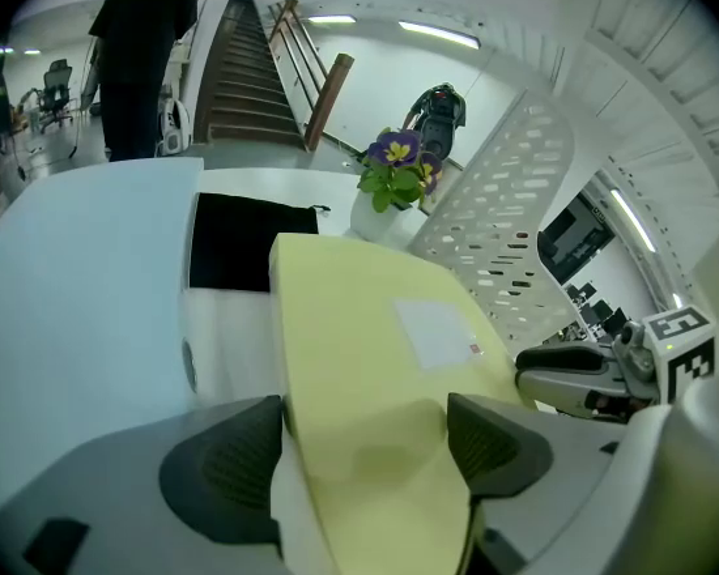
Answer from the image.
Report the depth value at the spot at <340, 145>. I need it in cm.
320.6 cm
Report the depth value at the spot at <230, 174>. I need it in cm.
25.9 cm
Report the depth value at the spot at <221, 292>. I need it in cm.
14.5 cm
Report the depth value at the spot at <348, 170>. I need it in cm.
236.6 cm
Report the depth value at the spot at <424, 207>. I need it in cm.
246.4 cm
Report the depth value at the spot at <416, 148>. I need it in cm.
19.2 cm
